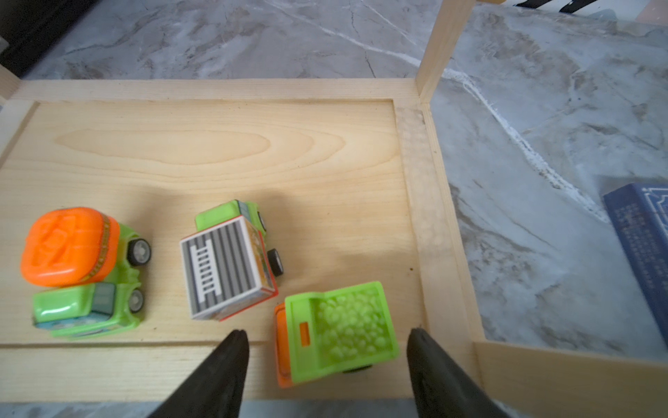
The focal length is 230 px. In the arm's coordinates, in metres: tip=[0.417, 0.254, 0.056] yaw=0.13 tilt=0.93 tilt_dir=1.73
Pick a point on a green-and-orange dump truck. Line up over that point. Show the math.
Green-and-orange dump truck: at (335, 333)
Spot straight below the gripper: (330, 341)
Offset right in the picture ≈ 0.002 m
Offset up in the picture ≈ 0.003 m
Picture right, in the arm's axes = (cos(yaw), sin(yaw)) = (cos(0.13), sin(0.13)) = (0.992, 0.130)
Picture up, in the arm's axes = (-sin(yaw), cos(yaw)) = (-0.130, 0.992)
Move = offset right × picture right + offset up × picture up = 0.002 × (0.992, 0.130) + 0.003 × (-0.130, 0.992) = (0.002, 0.003) m
New position = tip + move = (0.417, 0.254) + (0.002, 0.003) = (0.419, 0.257) m
Length of the move = √(0.002² + 0.003²) = 0.004 m
Lined up before the move (within 0.02 m)? 0.004 < 0.02, so yes
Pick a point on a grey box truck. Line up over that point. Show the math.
Grey box truck: at (228, 263)
Spot straight below the gripper: (330, 341)
Offset right in the picture ≈ -0.039 m
Offset up in the picture ≈ 0.025 m
Picture right, in the arm's axes = (cos(yaw), sin(yaw)) = (cos(0.13), sin(0.13)) = (0.992, 0.130)
Picture up, in the arm's axes = (-sin(yaw), cos(yaw)) = (-0.130, 0.992)
Move = offset right × picture right + offset up × picture up = -0.039 × (0.992, 0.130) + 0.025 × (-0.130, 0.992) = (-0.042, 0.020) m
New position = tip + move = (0.417, 0.254) + (-0.042, 0.020) = (0.375, 0.274) m
Length of the move = √((-0.042)² + 0.020²) = 0.047 m
Lined up before the move (within 0.02 m)? 0.047 ≥ 0.02, so no
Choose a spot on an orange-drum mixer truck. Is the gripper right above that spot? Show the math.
Orange-drum mixer truck: at (80, 268)
Spot straight below the gripper: (330, 341)
Offset right in the picture ≈ -0.096 m
Offset up in the picture ≈ 0.023 m
Picture right, in the arm's axes = (cos(yaw), sin(yaw)) = (cos(0.13), sin(0.13)) = (0.992, 0.130)
Picture up, in the arm's axes = (-sin(yaw), cos(yaw)) = (-0.130, 0.992)
Move = offset right × picture right + offset up × picture up = -0.096 × (0.992, 0.130) + 0.023 × (-0.130, 0.992) = (-0.098, 0.010) m
New position = tip + move = (0.417, 0.254) + (-0.098, 0.010) = (0.319, 0.264) m
Length of the move = √((-0.098)² + 0.010²) = 0.099 m
Lined up (within 0.02 m)? 0.099 ≥ 0.02, so no
